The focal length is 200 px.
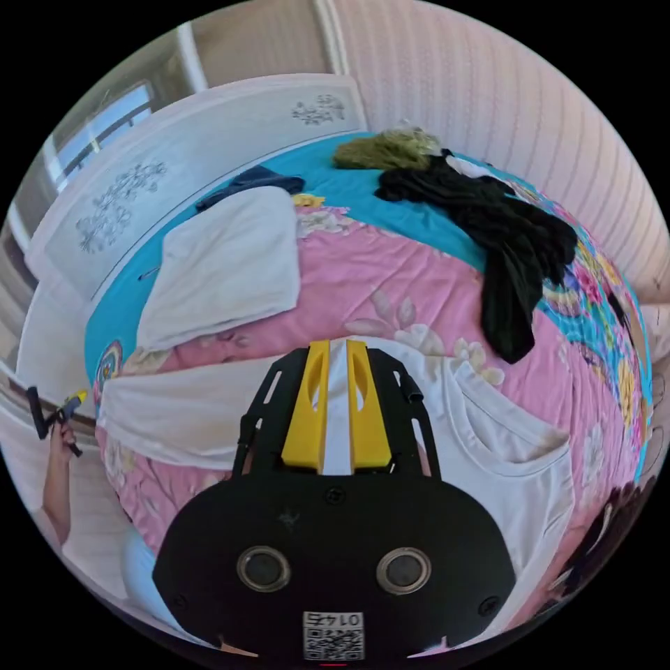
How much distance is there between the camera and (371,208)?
406 mm

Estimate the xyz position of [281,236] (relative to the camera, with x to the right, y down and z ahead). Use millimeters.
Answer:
(-93, -180, 297)

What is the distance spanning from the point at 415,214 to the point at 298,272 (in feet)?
1.057

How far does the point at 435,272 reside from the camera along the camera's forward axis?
302 millimetres

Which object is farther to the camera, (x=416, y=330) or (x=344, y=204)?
(x=344, y=204)

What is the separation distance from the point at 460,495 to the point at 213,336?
0.348 metres

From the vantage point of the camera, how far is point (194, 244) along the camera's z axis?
0.992 feet

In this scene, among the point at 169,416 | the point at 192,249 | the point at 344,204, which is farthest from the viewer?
the point at 344,204

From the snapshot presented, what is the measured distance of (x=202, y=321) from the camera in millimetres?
253

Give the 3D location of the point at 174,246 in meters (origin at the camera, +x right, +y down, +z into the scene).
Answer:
(-0.358, -0.214, 0.316)

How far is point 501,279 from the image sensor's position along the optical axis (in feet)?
0.841

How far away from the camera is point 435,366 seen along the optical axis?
24.0 cm

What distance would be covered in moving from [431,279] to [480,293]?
90 mm

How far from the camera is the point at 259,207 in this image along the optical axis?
295 mm

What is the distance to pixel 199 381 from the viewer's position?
25.8cm

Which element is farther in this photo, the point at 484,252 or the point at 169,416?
the point at 484,252

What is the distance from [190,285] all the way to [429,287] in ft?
1.307

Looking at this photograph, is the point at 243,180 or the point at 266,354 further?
the point at 243,180

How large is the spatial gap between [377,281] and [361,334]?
0.319 ft

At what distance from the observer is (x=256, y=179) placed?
0.448 meters

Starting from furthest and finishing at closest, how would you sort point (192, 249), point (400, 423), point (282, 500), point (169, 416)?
1. point (192, 249)
2. point (169, 416)
3. point (400, 423)
4. point (282, 500)

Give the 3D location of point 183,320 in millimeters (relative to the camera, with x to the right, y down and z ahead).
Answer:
(-242, -35, 255)

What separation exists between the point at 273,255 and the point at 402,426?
0.304 meters
